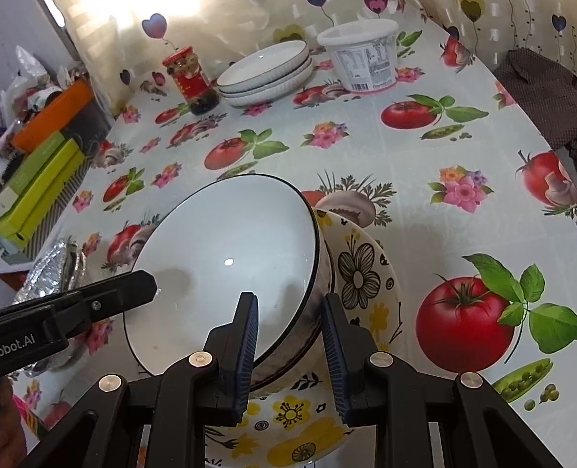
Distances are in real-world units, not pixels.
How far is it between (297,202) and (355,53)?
0.973ft

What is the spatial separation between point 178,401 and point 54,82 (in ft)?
3.151

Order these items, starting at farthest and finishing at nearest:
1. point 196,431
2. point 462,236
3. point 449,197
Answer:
point 449,197 > point 462,236 > point 196,431

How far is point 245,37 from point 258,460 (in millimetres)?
704

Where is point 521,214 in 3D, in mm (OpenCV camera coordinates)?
(189, -14, 190)

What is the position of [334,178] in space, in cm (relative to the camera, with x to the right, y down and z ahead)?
(4.6, -5.5, 29.2)

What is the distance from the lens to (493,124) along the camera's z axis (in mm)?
257

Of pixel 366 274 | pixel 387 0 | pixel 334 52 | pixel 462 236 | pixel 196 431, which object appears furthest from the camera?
pixel 387 0

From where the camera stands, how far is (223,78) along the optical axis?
1.586ft

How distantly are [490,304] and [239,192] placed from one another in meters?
0.179

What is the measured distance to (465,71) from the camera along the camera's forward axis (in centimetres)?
31.1

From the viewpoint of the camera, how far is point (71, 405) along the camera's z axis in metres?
0.222

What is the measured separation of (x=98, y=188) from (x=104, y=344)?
1.288 feet

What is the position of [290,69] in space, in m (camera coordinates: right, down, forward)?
(0.004, -0.256, 0.418)

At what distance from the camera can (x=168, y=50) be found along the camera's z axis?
1.866 feet

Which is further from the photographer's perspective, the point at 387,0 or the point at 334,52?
the point at 387,0

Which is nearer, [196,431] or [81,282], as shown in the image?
[196,431]

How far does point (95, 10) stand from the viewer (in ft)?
1.488

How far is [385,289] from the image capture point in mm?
156

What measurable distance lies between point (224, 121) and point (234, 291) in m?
0.384

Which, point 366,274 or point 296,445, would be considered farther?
point 366,274

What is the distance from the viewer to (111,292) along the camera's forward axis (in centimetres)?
13.2

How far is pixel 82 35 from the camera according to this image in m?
0.444
